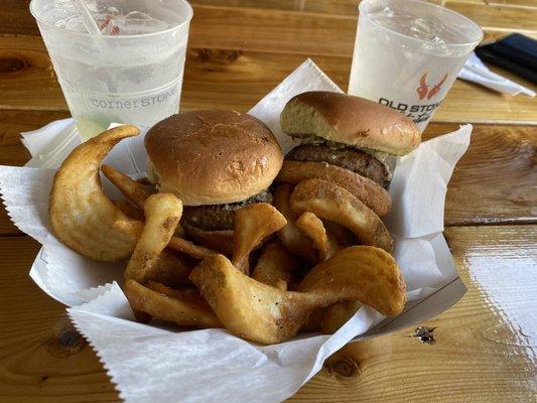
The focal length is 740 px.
the brown burger bun at pixel (350, 122) maximum length - 85 mm
the french fry pile real-world length - 197 mm
the golden brown fry at pixel (313, 294) observed depth - 392 mm
dist the french fry pile at pixel (262, 259) to the black phone at pixel (513, 55) - 437 mm
